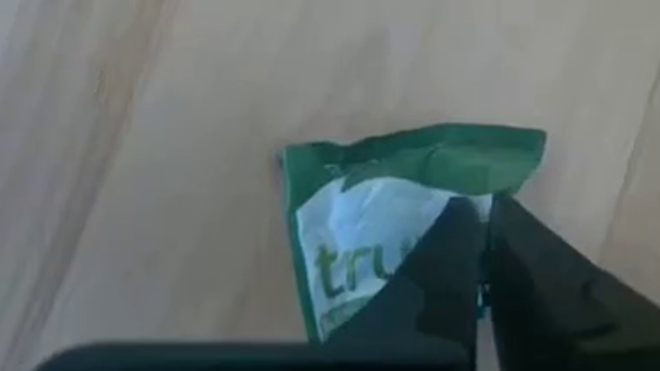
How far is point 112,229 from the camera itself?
0.358 ft

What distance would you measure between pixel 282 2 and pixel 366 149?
0.106 feet

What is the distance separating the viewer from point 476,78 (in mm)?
105

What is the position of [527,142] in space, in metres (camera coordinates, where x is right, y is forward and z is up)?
(0.035, 0.098, 0.007)

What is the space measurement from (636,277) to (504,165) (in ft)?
0.114

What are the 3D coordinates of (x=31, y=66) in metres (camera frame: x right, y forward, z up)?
(-0.053, 0.110, 0.022)

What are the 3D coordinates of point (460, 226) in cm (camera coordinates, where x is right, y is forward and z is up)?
(2.1, 9.1, -0.7)

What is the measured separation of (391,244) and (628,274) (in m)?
0.046

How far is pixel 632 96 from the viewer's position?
0.103 metres

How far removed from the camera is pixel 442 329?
2.40 inches

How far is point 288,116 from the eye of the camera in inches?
4.22

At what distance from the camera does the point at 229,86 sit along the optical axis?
0.108 metres

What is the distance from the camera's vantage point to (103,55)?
0.110 metres

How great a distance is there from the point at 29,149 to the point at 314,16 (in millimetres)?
56

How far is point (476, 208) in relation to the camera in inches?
3.90

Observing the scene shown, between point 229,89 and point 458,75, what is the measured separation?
0.042 m

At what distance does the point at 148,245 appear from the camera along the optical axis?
10.9cm

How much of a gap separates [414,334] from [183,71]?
70 mm
